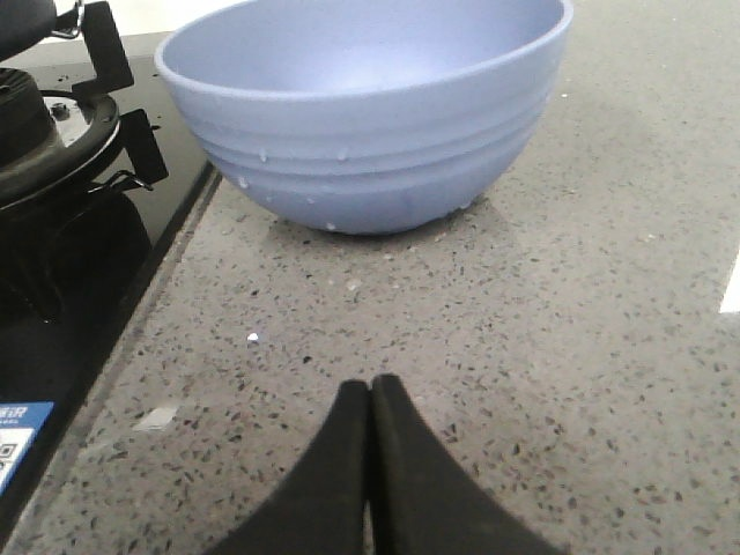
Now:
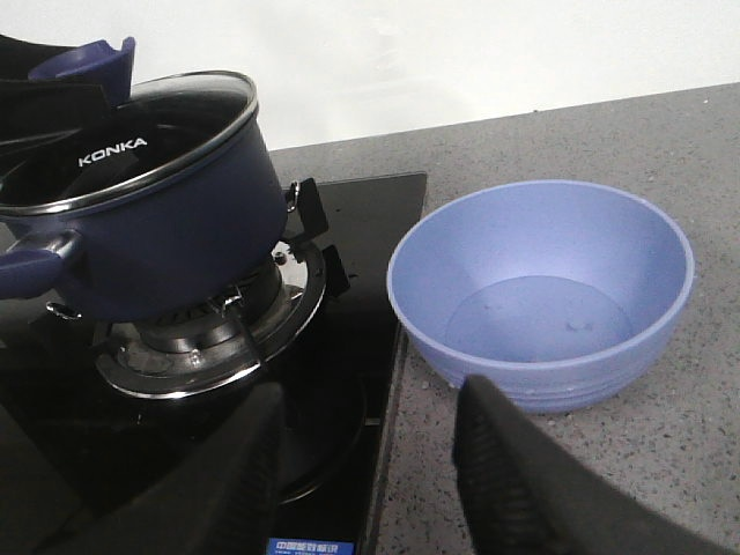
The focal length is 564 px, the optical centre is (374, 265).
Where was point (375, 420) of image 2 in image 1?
[142, 264]
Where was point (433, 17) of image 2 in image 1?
out of view
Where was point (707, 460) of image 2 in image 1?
[585, 280]
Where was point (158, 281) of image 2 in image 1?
out of view
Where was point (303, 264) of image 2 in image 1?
[90, 116]
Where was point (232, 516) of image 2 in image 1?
on the gripper
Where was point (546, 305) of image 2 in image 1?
hidden
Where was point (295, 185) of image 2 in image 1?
[80, 6]
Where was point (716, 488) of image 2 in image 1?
[597, 308]
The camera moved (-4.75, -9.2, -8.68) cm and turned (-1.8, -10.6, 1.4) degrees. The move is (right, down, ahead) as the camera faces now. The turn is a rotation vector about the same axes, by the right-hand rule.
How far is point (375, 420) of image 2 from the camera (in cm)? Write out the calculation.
Match in image 1: (142, 264)
Lens distortion: small
Without the rotation = (142, 264) rotated by (1.8, 10.6, -1.4) degrees = (256, 251)
Parallax in y = 251 − 420 = -169 px
Pixels from centre = 251 − 265 = -14 px
Depth = (focal length × move down − pixels from centre × move ahead) ÷ parallax = (564 × (-9.2) − (-14) × (-8.68)) ÷ (-169) = (-5188.8 − 121.52) ÷ (-169) = -5310.32 ÷ (-169) = 31.4 cm
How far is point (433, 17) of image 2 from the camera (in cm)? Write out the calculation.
Match in image 1: out of view, so can't triangulate
Depth ≈ 54.1 cm
